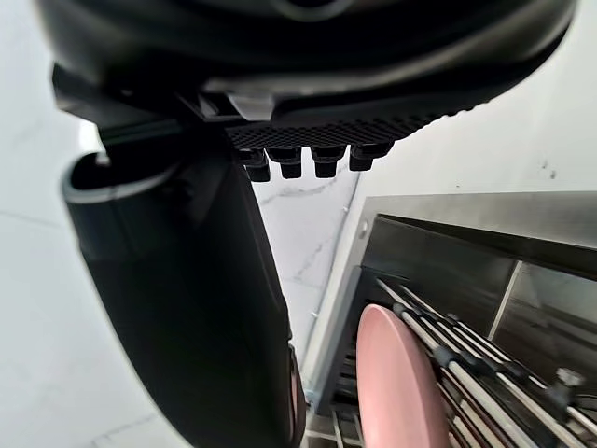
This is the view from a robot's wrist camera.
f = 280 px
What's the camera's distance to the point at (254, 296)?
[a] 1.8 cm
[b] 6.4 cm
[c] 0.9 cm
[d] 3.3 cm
[b] 6.4 cm
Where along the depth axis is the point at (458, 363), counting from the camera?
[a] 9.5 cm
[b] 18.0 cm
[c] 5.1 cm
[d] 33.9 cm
[b] 18.0 cm
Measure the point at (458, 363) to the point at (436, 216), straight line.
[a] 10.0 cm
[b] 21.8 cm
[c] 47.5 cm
[a] 10.0 cm
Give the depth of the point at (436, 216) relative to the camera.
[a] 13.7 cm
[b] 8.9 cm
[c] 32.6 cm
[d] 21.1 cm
[d] 21.1 cm
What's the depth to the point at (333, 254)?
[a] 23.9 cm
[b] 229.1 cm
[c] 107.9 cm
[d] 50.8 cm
[d] 50.8 cm
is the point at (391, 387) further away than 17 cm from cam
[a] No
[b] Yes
[b] Yes
